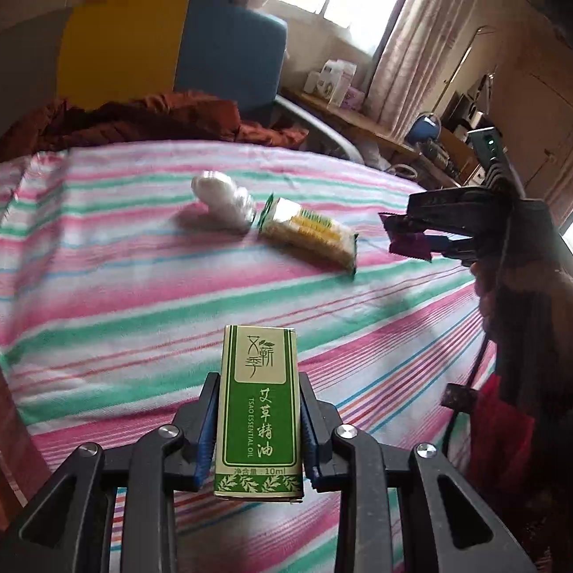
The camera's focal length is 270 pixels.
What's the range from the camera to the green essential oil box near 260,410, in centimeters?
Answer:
9.1 cm
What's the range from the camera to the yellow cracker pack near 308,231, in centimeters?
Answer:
25.9 cm
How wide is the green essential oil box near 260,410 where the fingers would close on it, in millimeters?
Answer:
29 mm
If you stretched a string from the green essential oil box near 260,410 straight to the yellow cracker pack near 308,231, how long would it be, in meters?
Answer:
0.208 m
